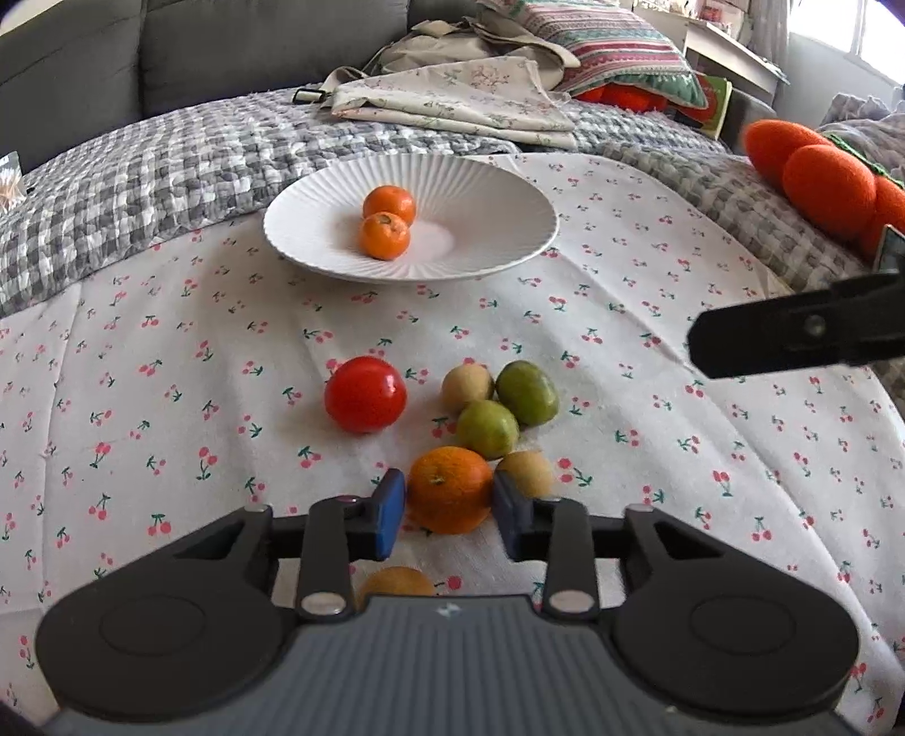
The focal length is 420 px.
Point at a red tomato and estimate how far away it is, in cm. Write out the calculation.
Location: (365, 393)
Endpoints: (328, 416), (400, 375)
Size in the image = sqrt((400 - 328)^2 + (416 - 375)^2) = 83 px
Actual size: about 3.9 cm
Depth = focal length * actual size / size in the image = 420 * 3.9 / 83 = 19.7 cm
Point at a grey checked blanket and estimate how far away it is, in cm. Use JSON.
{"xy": [141, 181], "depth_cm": 30.0}
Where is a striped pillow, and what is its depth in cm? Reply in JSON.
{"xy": [610, 45], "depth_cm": 51.2}
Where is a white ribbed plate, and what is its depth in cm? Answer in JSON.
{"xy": [497, 227], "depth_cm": 31.1}
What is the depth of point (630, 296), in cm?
29.8
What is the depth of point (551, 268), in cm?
31.5
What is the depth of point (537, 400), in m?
0.203
